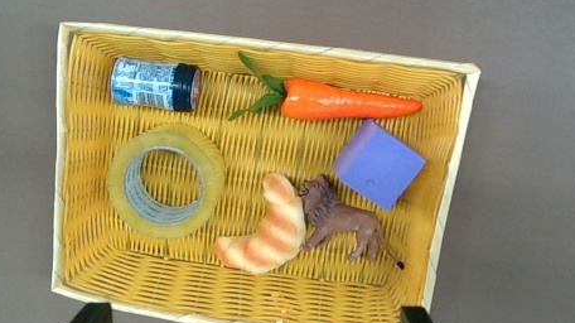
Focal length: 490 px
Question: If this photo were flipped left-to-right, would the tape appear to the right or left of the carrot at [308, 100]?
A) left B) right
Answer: B) right

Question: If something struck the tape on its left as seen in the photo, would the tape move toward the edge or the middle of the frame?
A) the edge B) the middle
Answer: B) the middle

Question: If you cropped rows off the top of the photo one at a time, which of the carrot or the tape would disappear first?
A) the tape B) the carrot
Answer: B) the carrot

